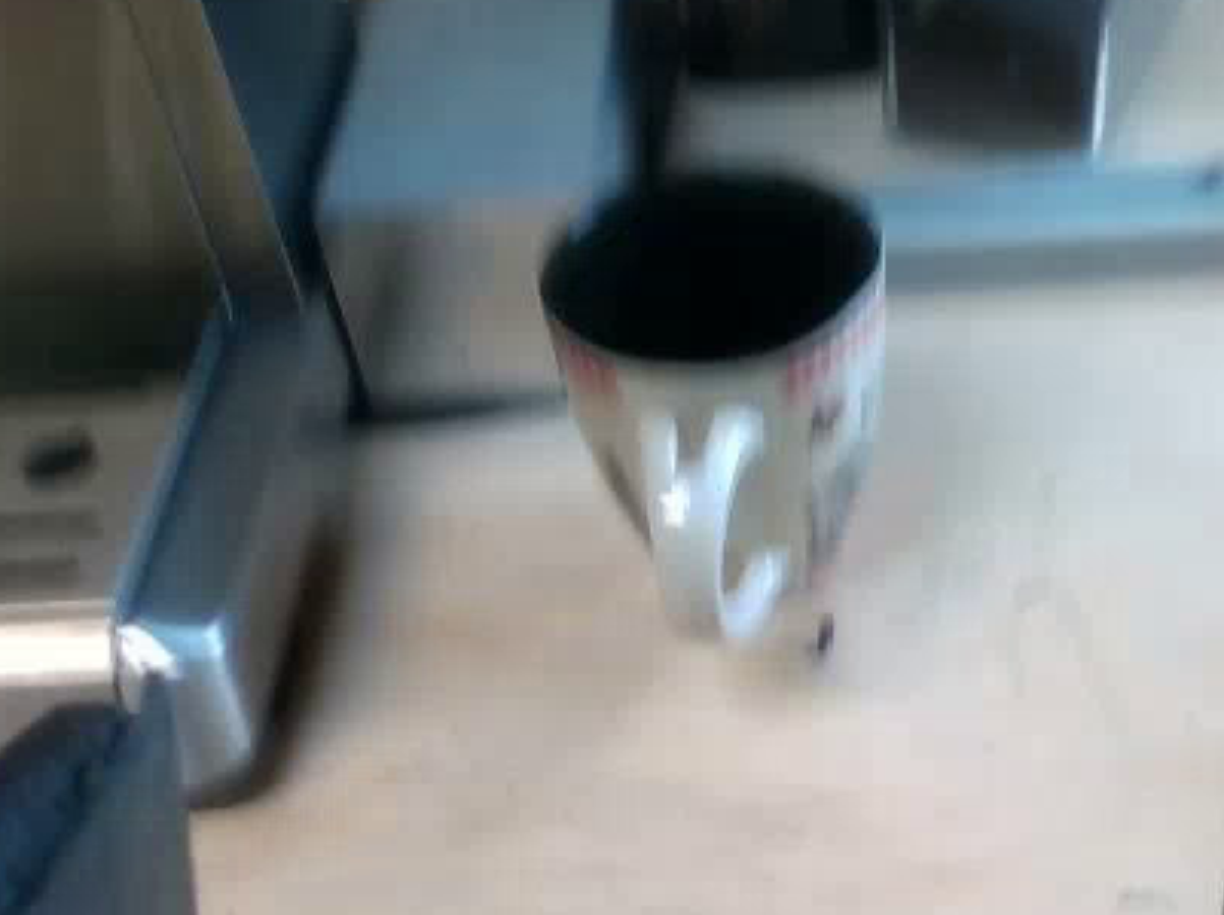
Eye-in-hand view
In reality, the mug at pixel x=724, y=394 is 0.07 meters wide.
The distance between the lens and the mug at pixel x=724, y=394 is 0.42 meters.
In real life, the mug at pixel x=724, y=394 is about 0.12 meters long.
